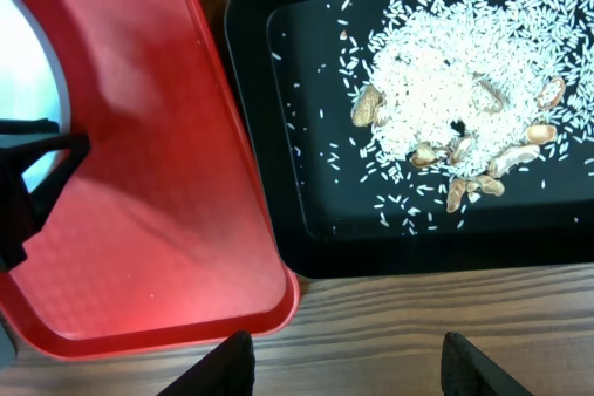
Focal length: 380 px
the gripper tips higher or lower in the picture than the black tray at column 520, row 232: lower
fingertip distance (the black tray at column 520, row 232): 210 millimetres
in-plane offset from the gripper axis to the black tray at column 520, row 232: 121 millimetres to the right and 53 millimetres down
